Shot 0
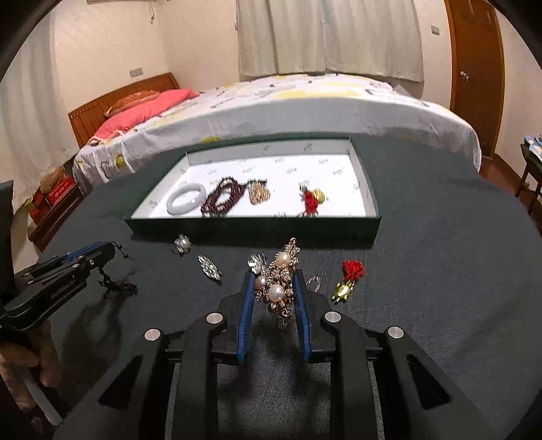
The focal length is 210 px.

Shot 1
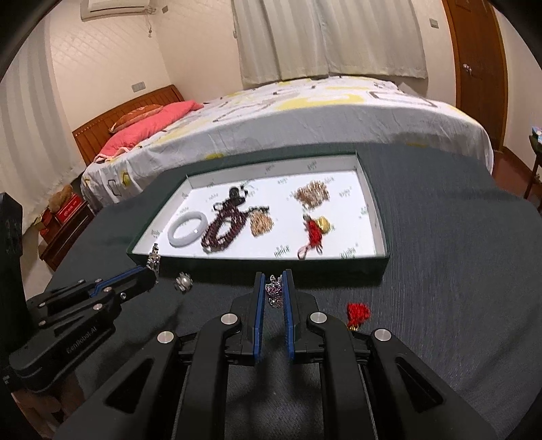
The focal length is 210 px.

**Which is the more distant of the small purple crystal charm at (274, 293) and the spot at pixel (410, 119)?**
spot at pixel (410, 119)

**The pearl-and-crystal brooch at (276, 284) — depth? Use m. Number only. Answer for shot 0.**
0.113

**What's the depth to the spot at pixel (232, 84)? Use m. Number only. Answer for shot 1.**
1.694

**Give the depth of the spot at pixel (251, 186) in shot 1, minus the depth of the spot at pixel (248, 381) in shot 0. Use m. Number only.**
0.229

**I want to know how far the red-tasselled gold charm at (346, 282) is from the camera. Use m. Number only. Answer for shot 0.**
0.170

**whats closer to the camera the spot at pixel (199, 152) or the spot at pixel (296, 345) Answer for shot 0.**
spot at pixel (296, 345)

